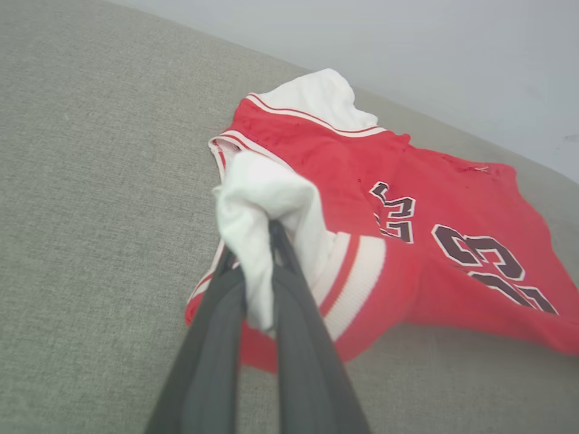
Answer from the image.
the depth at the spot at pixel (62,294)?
0.158 m
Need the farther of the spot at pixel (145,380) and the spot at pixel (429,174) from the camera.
The spot at pixel (429,174)
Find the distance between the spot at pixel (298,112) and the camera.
0.318 m
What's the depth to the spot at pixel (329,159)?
0.283 m
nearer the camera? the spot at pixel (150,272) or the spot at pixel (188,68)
The spot at pixel (150,272)
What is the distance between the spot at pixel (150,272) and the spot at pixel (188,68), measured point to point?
0.243 m
